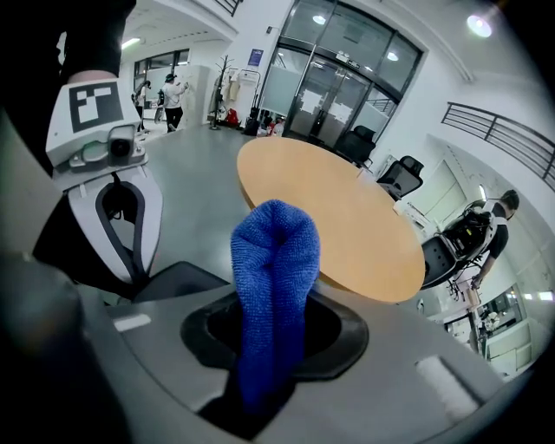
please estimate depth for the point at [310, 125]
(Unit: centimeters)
about 311.5 centimeters
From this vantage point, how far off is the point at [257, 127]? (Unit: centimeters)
about 285.8 centimeters
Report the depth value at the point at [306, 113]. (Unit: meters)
about 2.932 meters
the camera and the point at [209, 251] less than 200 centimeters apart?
yes
